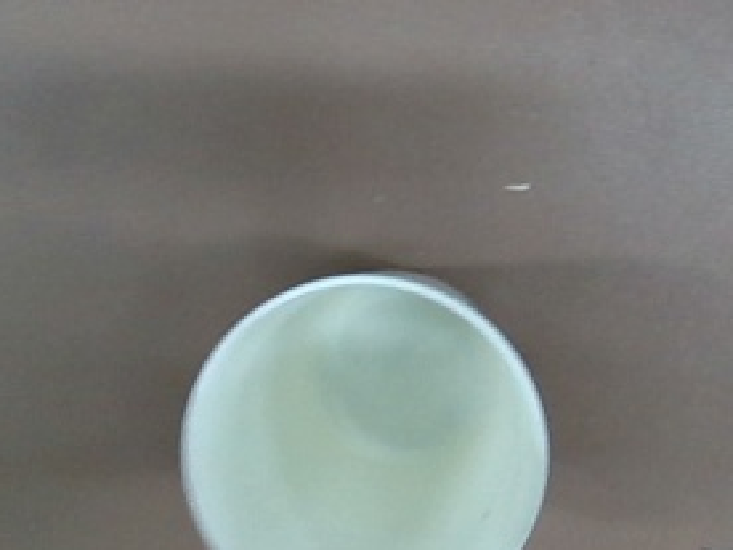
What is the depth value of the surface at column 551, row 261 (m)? From the lens, the surface at column 551, row 261 is about 0.285 m away.
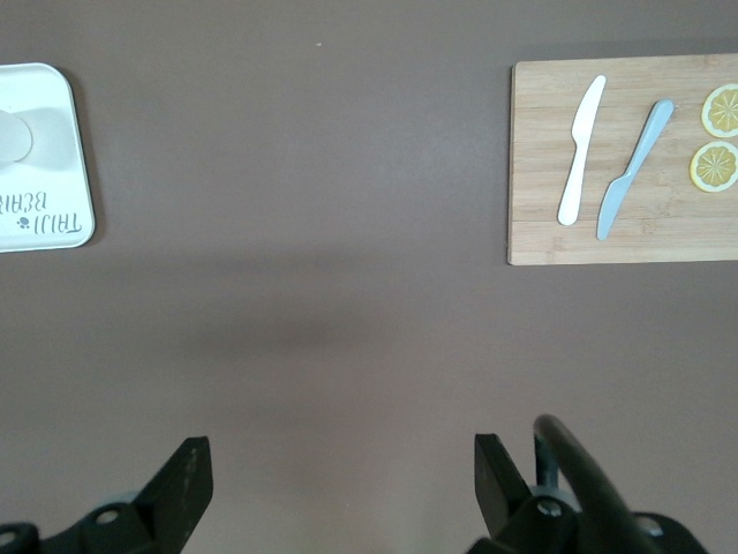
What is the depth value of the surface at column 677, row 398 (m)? From the lens, the surface at column 677, row 398 is about 0.589 m away.
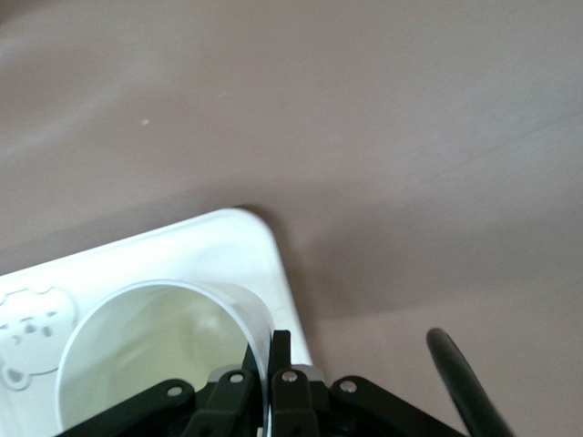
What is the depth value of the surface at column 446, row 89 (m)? From the lens, the surface at column 446, row 89 is about 0.235 m away.
